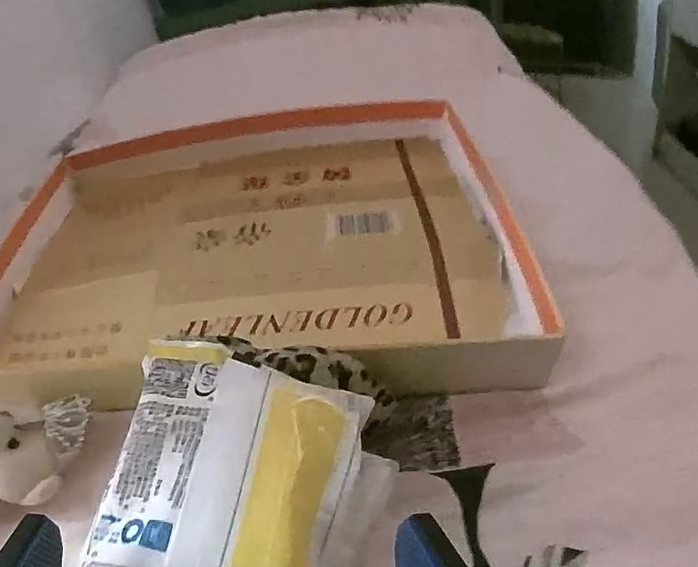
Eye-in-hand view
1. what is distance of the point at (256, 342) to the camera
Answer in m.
0.235 metres
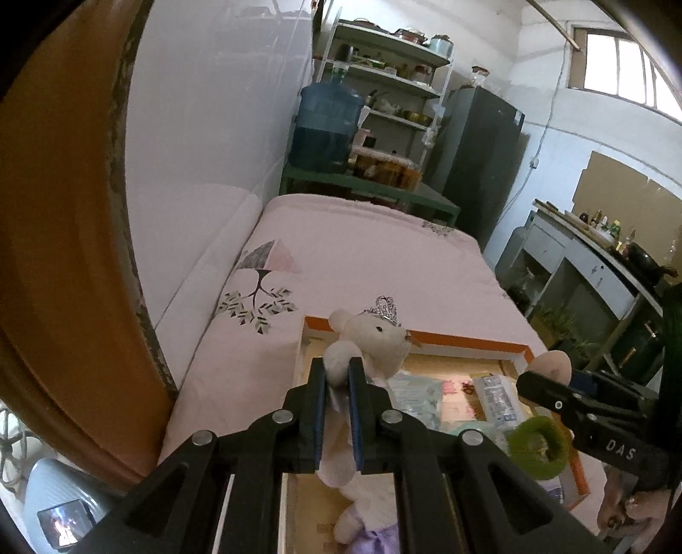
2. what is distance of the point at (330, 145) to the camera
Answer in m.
0.957 metres
